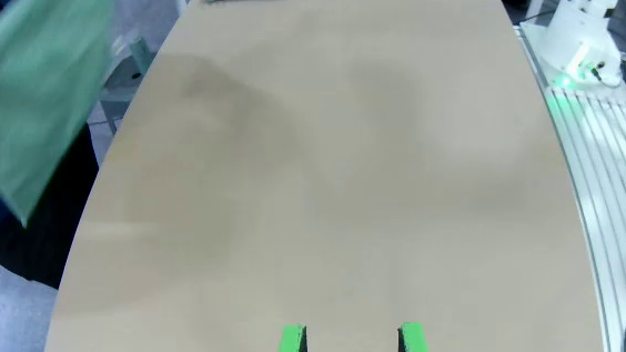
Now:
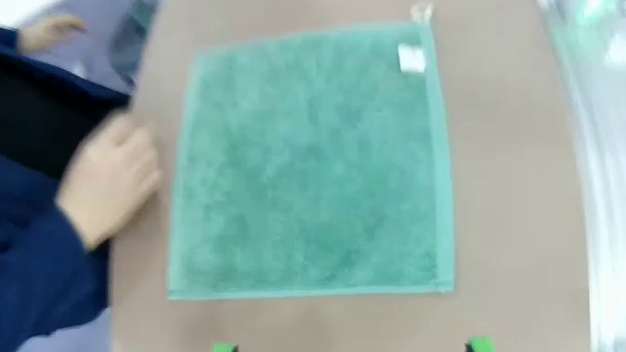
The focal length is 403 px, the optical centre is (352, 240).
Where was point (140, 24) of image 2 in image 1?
[138, 71]
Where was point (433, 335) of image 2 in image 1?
[436, 328]
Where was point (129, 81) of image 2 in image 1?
[114, 124]
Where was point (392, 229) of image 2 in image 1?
[393, 217]
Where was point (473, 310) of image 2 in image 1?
[479, 303]
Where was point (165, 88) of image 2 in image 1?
[173, 80]
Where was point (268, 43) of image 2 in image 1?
[281, 55]
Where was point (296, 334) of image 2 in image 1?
[277, 319]
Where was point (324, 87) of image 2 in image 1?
[332, 93]
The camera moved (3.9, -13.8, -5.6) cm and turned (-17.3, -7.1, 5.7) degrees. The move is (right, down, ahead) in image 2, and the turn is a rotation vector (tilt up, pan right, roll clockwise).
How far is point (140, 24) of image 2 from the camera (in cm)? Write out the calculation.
Same point in image 1: (138, 71)
Lens distortion: too large to triangulate
Depth by eye ≈ 114.5 cm
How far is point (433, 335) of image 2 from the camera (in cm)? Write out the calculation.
Same point in image 1: (436, 328)
Lens distortion: small
Corrected for the turn = (436, 328) rotated by (17.3, 7.1, -5.7) degrees = (491, 194)
Shift in y = 194 − 335 = -141 px
Pixels from centre = 194 − 240 = -46 px
Depth = (focal length × move down − pixels from centre × move ahead) / shift = (403 × (-13.8) − (-46) × (-5.6)) / (-141) = (-5561.4 − 257.6) / (-141) = -5819 / (-141) = 41.3 cm
